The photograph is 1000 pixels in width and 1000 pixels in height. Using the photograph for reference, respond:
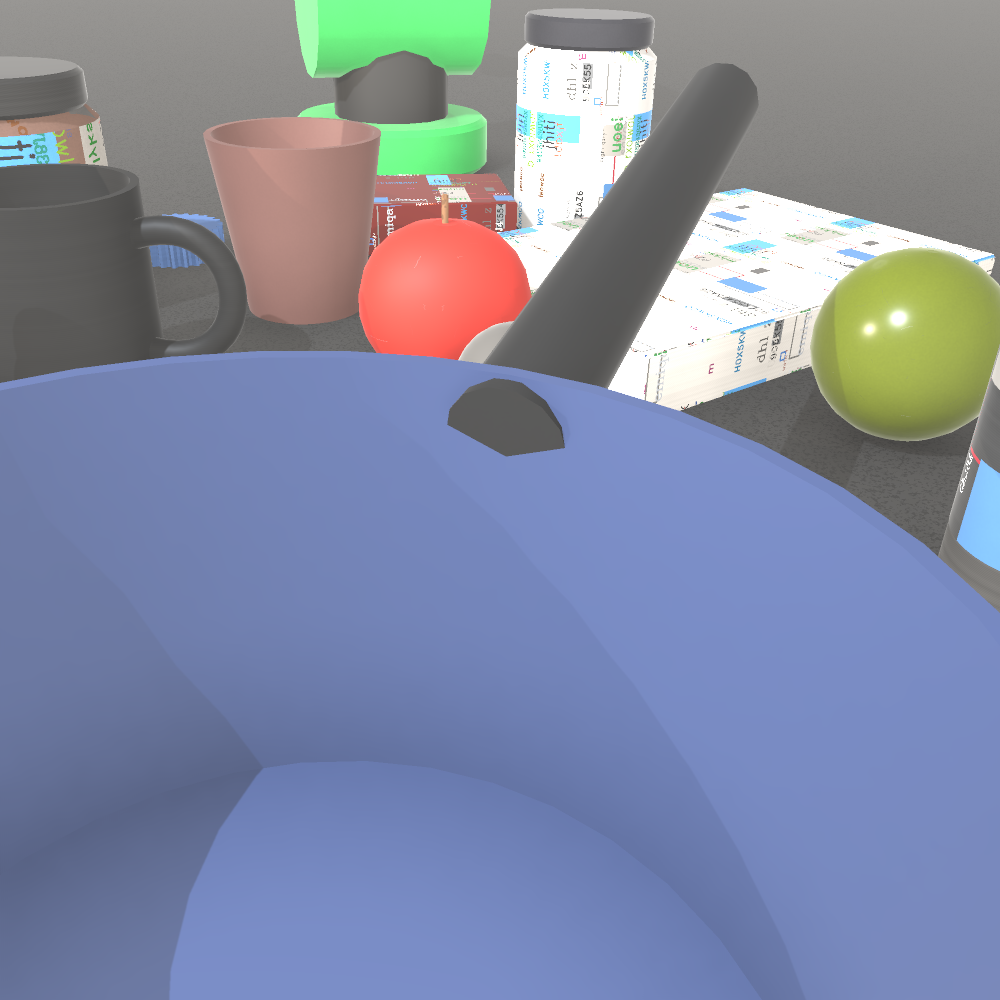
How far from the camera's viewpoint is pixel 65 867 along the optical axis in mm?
187

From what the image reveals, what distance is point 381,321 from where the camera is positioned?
0.364m

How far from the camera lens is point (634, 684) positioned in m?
0.176

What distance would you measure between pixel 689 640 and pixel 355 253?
323 mm

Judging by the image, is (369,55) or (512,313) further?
(369,55)

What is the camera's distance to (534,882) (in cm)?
18.7

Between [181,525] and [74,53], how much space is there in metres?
1.295

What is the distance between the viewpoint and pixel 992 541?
0.855 feet

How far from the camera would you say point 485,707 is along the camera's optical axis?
199 mm

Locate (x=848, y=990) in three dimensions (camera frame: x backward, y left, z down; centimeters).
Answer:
(-14.0, -4.9, 6.9)

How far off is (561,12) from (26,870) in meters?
0.494

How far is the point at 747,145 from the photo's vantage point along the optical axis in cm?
83.1

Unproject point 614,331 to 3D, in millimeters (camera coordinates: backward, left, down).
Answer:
(-185, -21, -31)

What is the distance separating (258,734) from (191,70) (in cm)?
111.9

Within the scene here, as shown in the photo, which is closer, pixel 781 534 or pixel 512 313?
pixel 781 534

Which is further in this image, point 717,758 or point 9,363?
point 9,363

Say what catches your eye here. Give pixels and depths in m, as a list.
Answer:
- jar [579,108]: 0.520 m
- cup [298,211]: 0.415 m

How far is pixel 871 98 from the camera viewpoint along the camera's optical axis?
1.073 meters
